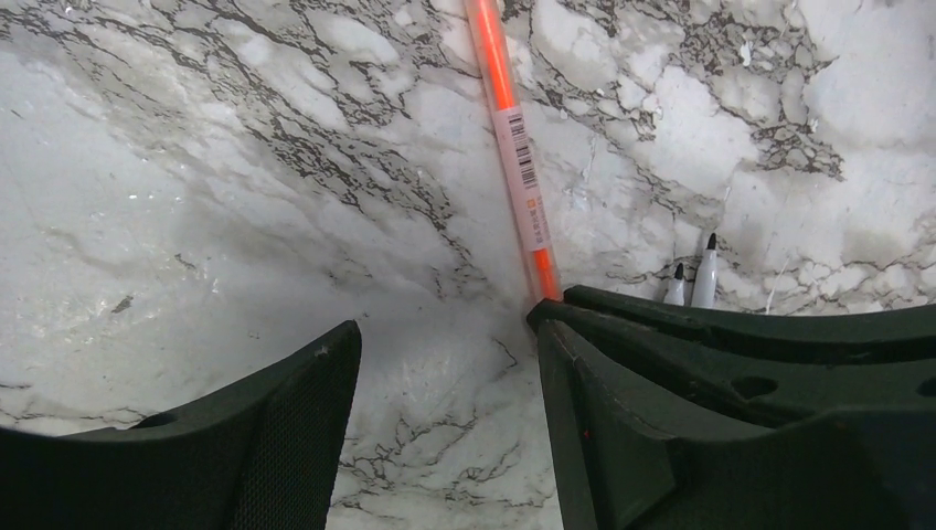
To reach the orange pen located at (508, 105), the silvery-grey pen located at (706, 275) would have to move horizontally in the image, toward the left.
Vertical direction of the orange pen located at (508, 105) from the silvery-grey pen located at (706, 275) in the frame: up
